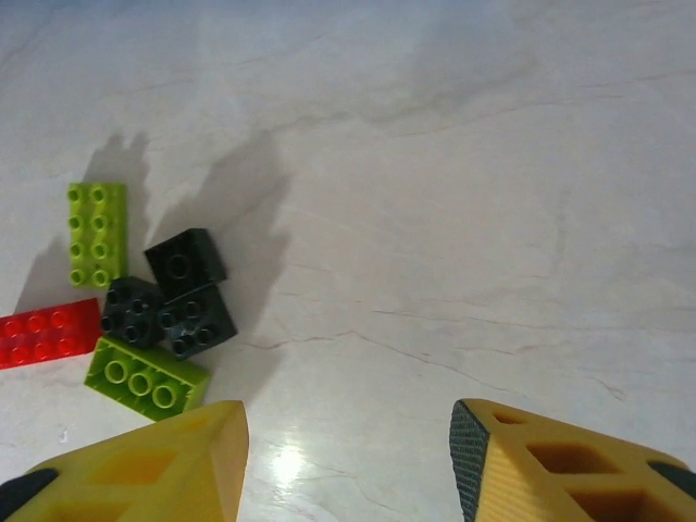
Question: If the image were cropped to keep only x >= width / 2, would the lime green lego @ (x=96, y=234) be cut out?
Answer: Yes

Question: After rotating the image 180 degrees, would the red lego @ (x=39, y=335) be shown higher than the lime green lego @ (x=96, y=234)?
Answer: Yes

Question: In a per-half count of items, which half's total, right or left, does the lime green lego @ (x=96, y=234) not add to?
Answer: Right

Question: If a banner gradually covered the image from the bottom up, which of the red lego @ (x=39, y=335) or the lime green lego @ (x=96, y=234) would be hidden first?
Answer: The red lego

